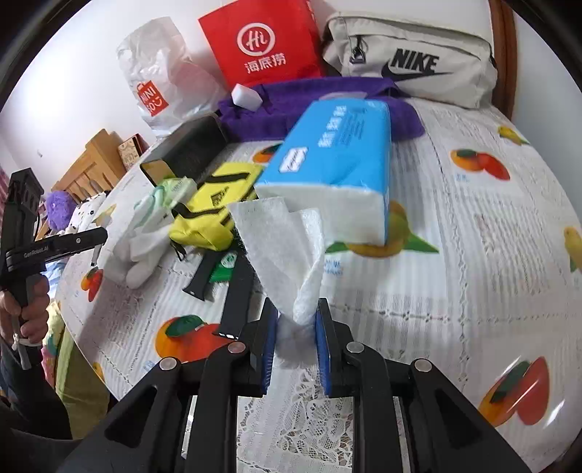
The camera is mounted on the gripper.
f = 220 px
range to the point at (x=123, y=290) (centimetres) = 20.0
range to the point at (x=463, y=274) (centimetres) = 12.7
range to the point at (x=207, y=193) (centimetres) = 20.6
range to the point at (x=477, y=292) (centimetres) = 11.6
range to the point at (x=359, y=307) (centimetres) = 13.6
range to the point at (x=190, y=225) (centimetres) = 17.1
